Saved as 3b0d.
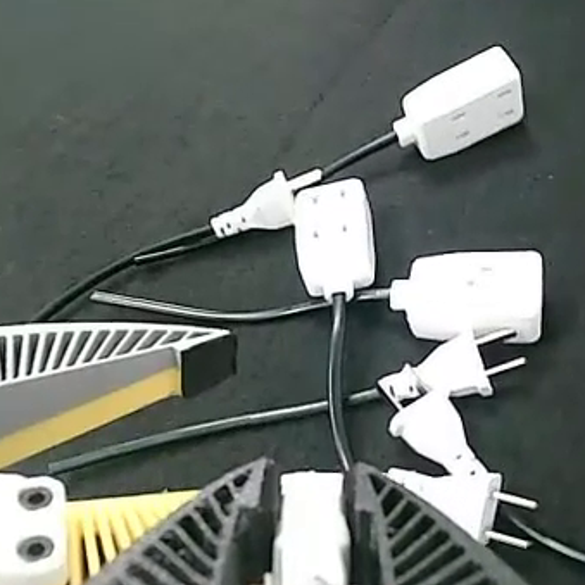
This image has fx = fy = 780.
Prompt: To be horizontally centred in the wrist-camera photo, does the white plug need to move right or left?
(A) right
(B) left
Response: B

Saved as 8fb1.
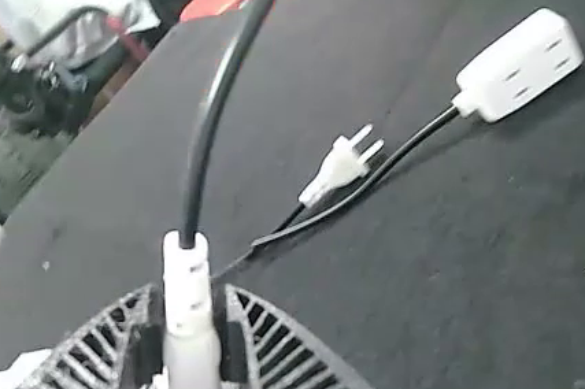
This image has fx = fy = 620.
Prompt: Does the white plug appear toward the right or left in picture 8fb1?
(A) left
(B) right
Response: B

